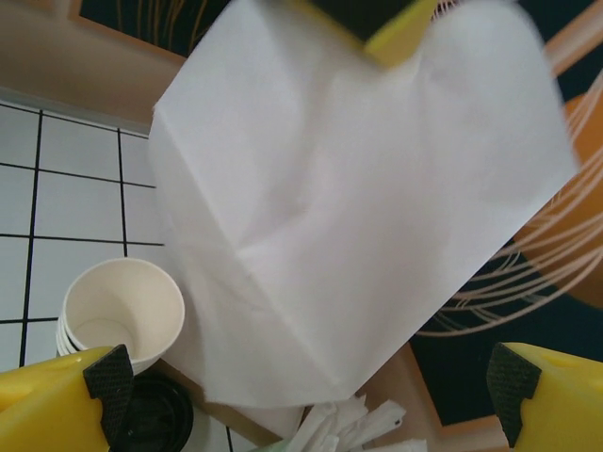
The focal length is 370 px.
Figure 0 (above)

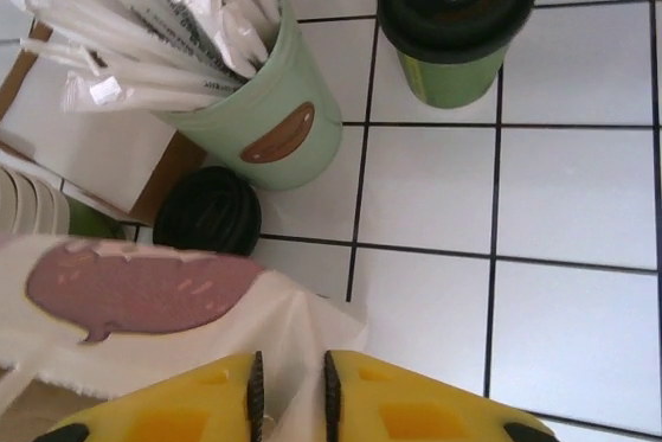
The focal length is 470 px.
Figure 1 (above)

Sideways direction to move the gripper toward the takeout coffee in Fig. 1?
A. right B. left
A
